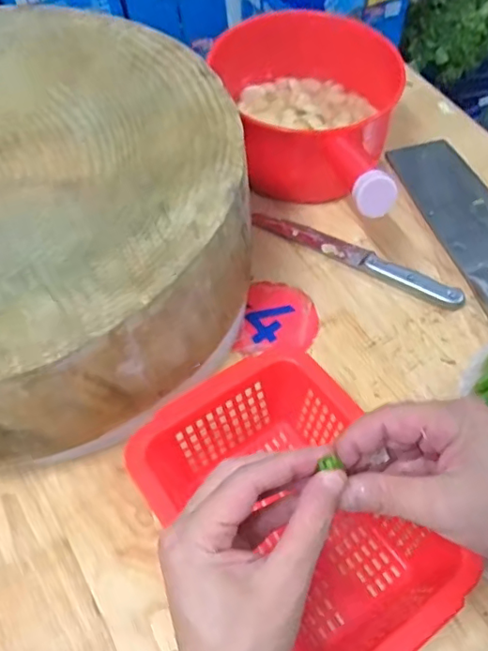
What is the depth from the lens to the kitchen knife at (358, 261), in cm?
58.2
